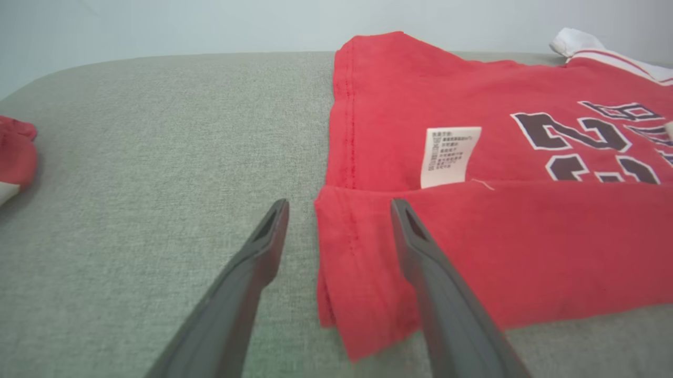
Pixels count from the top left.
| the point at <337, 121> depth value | 7 inches |
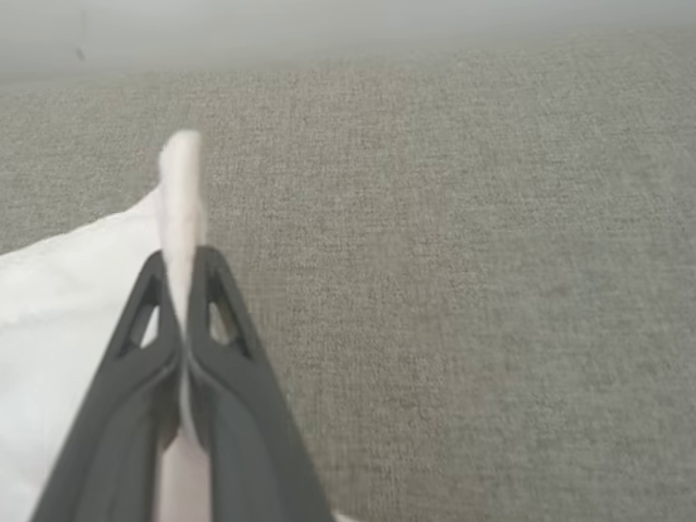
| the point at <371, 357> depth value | 8 inches |
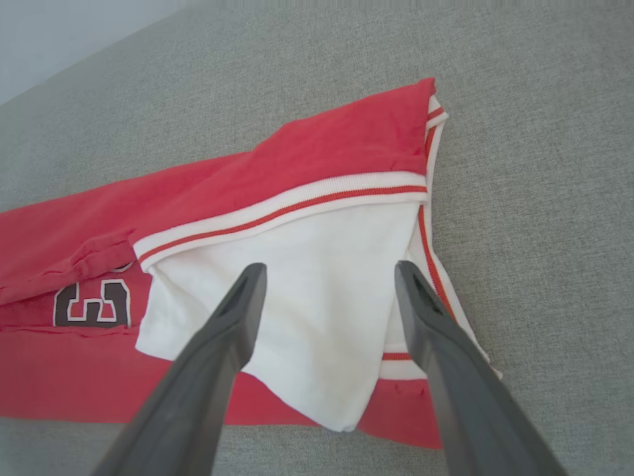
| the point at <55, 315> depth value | 10 inches |
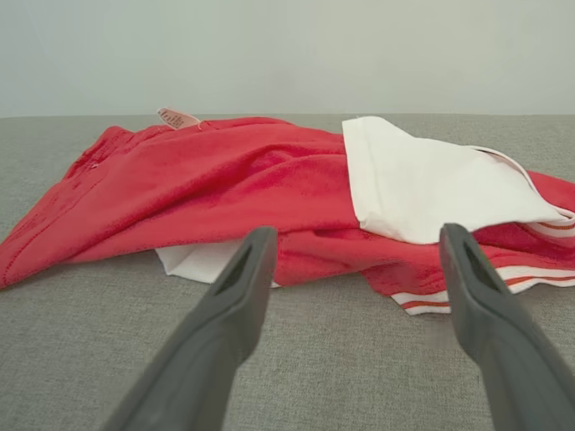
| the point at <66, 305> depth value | 11 inches |
